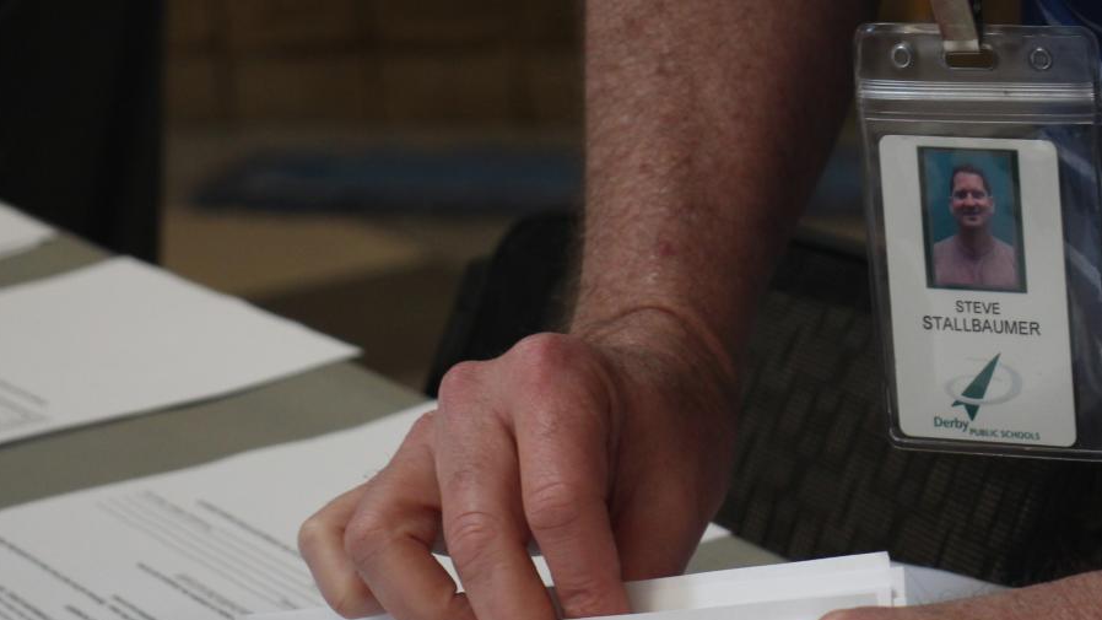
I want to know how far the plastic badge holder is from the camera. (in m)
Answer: 0.859 m
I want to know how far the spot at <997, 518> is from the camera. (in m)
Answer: 1.096 m
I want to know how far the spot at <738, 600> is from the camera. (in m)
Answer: 0.781 m
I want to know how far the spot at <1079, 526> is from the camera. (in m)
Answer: 1.061 m
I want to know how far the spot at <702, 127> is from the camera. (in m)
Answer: 1.011 m
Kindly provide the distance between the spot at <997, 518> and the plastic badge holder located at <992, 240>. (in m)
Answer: 0.249 m
